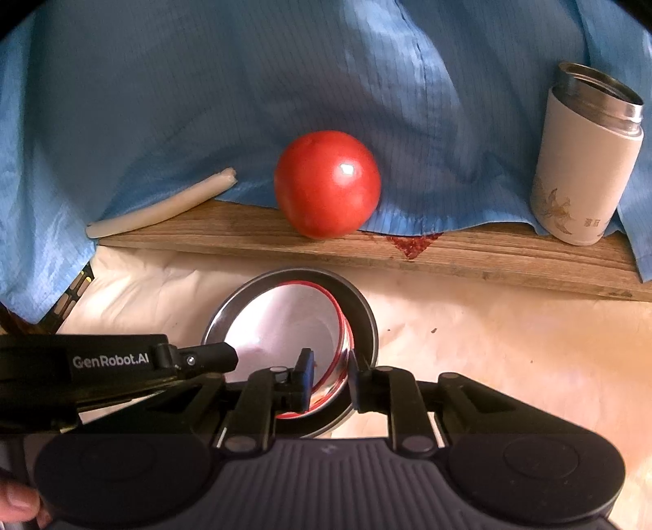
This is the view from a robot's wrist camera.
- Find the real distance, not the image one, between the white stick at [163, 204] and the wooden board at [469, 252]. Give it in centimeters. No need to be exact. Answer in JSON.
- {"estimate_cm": 28}
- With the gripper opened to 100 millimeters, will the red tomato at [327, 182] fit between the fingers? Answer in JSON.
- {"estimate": true}
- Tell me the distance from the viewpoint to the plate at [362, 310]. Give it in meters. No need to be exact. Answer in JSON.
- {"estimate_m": 0.20}
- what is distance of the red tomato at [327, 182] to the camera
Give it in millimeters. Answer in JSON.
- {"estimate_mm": 171}
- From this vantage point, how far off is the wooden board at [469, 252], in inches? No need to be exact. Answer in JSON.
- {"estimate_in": 7}
